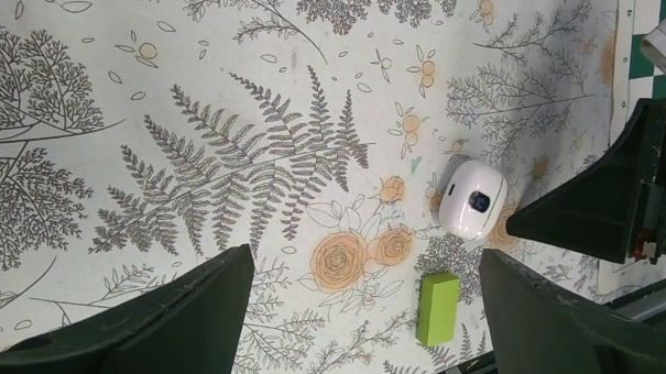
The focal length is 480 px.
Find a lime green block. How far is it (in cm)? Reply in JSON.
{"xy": [438, 285], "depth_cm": 33.1}
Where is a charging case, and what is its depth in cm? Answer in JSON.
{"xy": [477, 187], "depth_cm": 31.6}
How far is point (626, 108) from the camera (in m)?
0.414
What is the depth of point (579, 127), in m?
0.390
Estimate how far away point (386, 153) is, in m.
0.301
